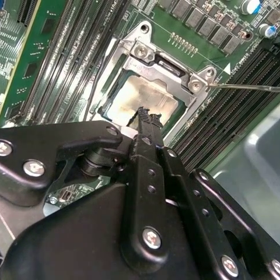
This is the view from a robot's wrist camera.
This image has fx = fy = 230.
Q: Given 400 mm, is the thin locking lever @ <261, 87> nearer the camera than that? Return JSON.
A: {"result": true}
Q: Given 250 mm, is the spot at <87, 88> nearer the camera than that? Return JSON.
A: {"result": true}
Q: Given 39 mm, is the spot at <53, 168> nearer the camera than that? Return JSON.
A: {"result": false}
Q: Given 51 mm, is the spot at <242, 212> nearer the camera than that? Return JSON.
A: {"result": false}
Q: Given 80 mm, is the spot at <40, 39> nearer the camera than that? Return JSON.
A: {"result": false}
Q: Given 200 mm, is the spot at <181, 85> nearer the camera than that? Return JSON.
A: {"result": true}
